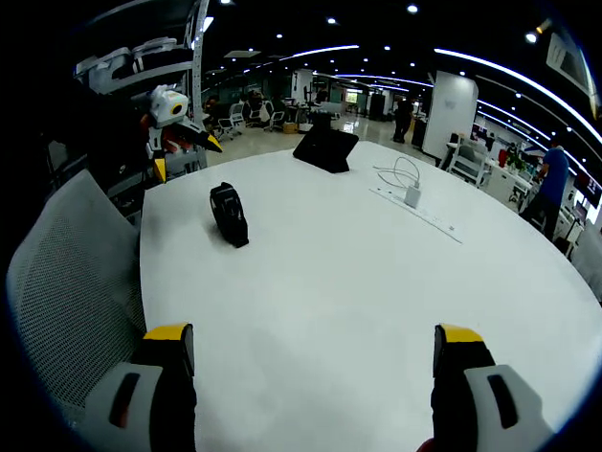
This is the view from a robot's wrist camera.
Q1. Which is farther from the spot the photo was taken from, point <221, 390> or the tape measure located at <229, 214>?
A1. tape measure located at <229, 214>

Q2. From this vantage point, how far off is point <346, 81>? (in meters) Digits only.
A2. 5.164

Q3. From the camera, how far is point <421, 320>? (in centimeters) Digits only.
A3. 22.4

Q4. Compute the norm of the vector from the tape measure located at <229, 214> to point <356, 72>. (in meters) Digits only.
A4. 7.353

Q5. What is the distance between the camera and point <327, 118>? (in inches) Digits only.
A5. 186.9

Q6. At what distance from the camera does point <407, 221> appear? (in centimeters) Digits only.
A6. 42.0

